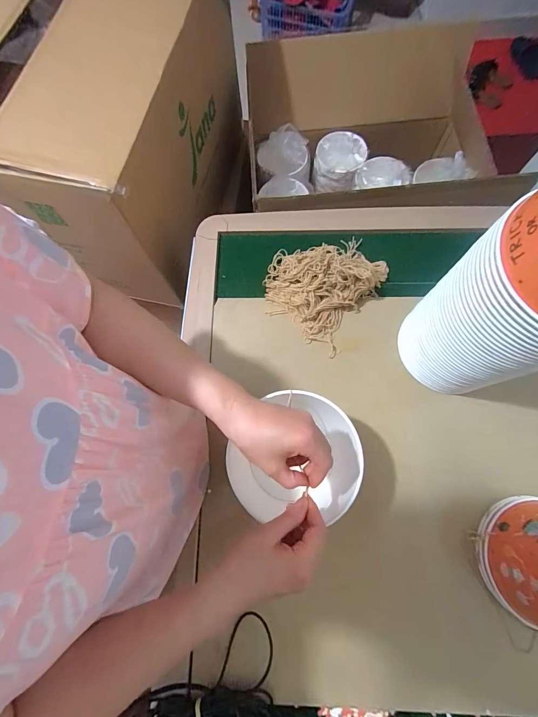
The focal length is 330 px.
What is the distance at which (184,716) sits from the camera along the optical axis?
1.390 feet

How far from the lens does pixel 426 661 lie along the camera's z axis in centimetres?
47.2

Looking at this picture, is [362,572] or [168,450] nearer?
[168,450]

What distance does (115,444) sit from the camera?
28.6 centimetres

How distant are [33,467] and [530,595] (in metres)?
0.542

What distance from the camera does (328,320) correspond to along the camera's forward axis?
581 mm

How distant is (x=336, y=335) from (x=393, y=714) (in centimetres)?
53.6

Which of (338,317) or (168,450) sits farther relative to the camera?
(338,317)

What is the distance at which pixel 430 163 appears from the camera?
1.026 meters

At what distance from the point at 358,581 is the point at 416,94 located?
138.0 centimetres

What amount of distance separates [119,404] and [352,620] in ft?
1.592

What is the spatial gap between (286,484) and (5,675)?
229 mm

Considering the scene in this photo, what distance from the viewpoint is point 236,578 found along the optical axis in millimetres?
294

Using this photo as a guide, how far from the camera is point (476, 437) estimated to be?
0.540 m

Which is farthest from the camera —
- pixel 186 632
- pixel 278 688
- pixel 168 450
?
pixel 278 688

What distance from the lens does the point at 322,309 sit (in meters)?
0.576

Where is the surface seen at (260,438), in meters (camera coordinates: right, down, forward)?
(-0.009, 0.077, 0.320)

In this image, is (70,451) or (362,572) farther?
(362,572)

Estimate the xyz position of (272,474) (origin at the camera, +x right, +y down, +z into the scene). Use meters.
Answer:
(0.003, 0.114, 0.328)

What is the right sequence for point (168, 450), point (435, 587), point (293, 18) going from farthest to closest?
point (293, 18) → point (435, 587) → point (168, 450)

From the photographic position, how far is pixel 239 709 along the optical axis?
0.428 meters

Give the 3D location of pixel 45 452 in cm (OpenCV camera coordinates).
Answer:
(-15.1, 6.3, 22.3)

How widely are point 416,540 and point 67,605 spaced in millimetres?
506
